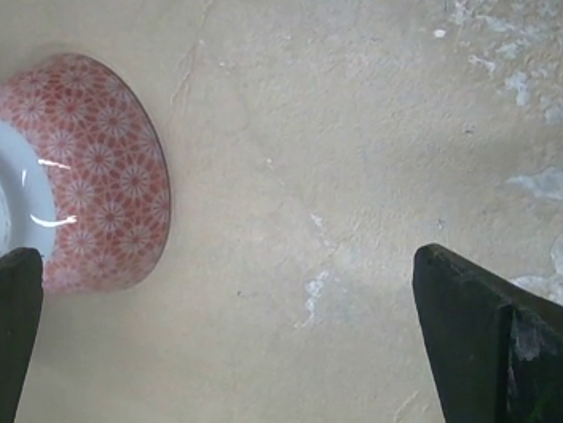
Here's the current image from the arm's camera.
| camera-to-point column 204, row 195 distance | 26 cm |
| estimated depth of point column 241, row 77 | 23 cm |
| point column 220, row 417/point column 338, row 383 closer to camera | Point column 338, row 383 |
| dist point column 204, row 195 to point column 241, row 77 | 5 cm |
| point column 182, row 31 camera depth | 24 cm |
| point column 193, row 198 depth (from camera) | 26 cm |
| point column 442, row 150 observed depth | 20 cm |
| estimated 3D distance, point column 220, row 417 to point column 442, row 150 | 17 cm |
